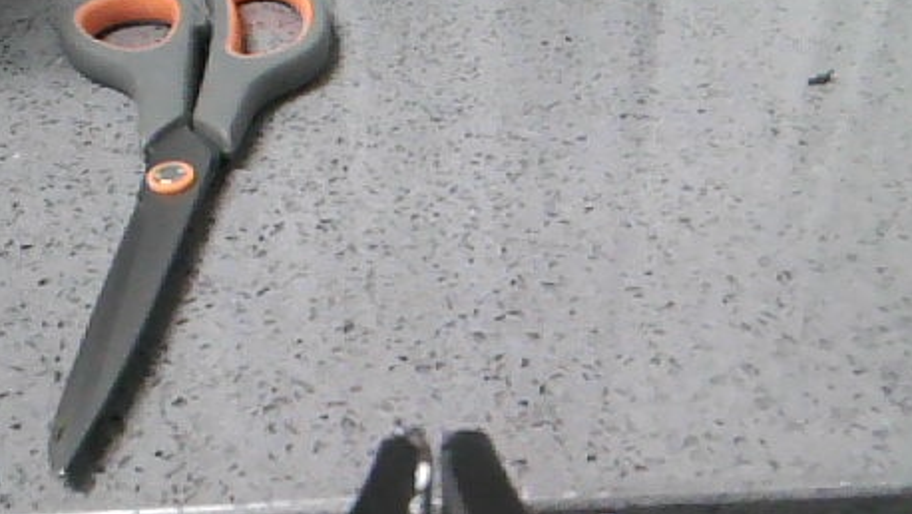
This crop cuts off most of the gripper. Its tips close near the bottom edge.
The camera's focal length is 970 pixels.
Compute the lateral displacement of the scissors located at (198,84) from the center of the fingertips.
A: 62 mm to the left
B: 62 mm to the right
A
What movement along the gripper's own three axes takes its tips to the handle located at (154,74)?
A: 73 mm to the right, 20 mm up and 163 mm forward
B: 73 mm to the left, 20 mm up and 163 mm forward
B
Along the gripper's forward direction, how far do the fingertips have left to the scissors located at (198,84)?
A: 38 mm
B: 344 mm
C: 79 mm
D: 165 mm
D
